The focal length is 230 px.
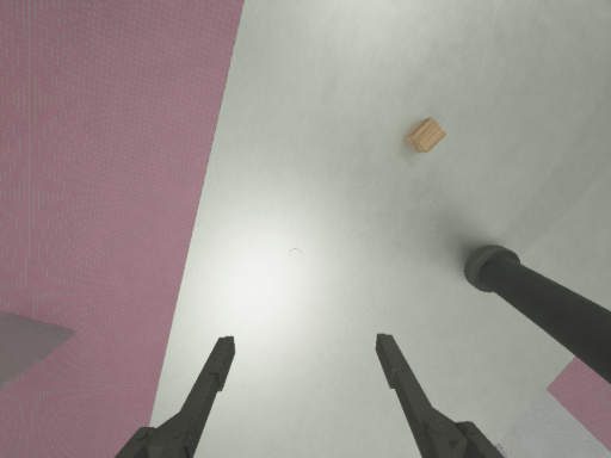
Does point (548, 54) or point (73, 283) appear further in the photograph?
point (73, 283)

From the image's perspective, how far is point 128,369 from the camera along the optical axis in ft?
5.66

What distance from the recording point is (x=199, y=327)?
1.586 feet

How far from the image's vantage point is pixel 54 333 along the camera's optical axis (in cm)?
155.9

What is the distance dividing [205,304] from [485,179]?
0.56 metres

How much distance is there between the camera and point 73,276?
1.49 meters

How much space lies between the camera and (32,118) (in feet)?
3.99

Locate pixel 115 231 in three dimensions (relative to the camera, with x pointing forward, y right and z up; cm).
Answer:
(140.2, -115.5, -1.8)

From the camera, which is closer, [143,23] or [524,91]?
[524,91]

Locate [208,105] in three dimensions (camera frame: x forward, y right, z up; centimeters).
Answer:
(119.2, -50.2, 63.8)

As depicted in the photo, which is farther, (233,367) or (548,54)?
(233,367)

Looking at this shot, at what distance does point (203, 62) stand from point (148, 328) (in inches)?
66.79

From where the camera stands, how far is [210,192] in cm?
39.9

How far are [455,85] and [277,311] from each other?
19.44 inches

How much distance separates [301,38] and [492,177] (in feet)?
1.23

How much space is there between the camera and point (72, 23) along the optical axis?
1.09 metres

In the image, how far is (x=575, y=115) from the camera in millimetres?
359
